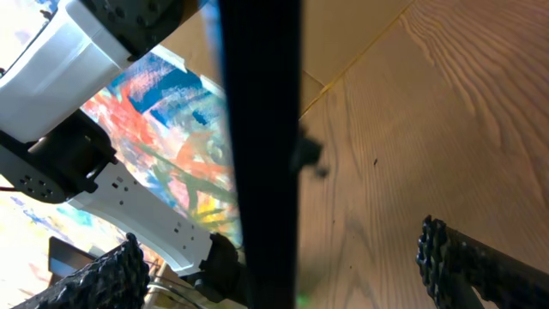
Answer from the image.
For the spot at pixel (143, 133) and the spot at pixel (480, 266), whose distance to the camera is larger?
the spot at pixel (143, 133)
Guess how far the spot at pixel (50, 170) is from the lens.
29.4 centimetres
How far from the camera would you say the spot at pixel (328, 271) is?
41.5 centimetres
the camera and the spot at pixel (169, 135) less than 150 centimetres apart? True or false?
true
